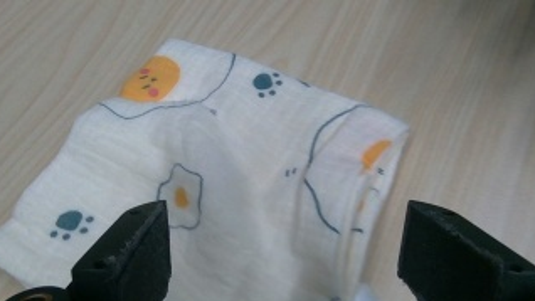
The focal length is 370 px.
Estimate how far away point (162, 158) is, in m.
0.163
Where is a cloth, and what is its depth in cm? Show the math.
Location: (264, 155)
Edge pixels: (47, 168), (358, 287)
Size in pixels = sqrt((358 - 47)^2 + (287 - 168)^2) = 333 px
Actual size: about 14.5 cm
Depth = focal length * actual size / size in pixels = 370 * 14.5 / 333 = 16.1 cm
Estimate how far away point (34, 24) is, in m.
0.235
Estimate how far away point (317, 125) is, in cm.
17.0
